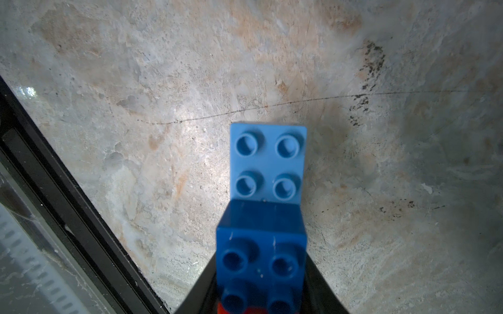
What is the fingertip distance to the black frame rail at (68,203)? In m, please. Round it. Answer in a sentence. Right now, the black frame rail at (68,203) is 0.21 m from the gripper tips.
What do the fingertips have to move, sideways, up/down and forward/back, to reach the light blue brick at (267,163)? In m, please. Round it. Answer in a sentence. To land the fingertips on the light blue brick at (267,163), translate the gripper 0.00 m right, 0.05 m up and 0.00 m forward.
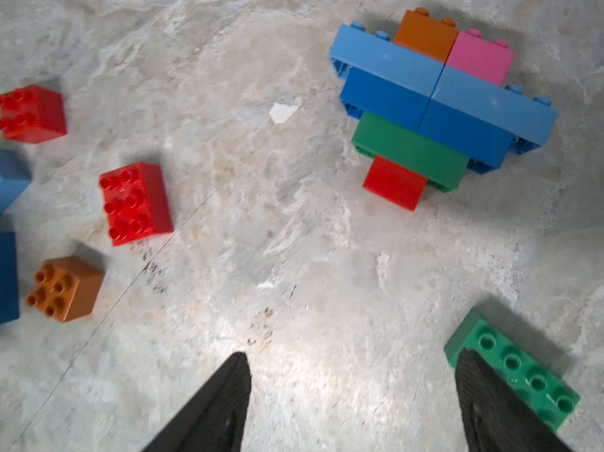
What is the fingertip distance to the green brick at (522,368)? In m, please. Round it. Answer in a sentence. Right now, the green brick at (522,368) is 0.13 m from the gripper tips.
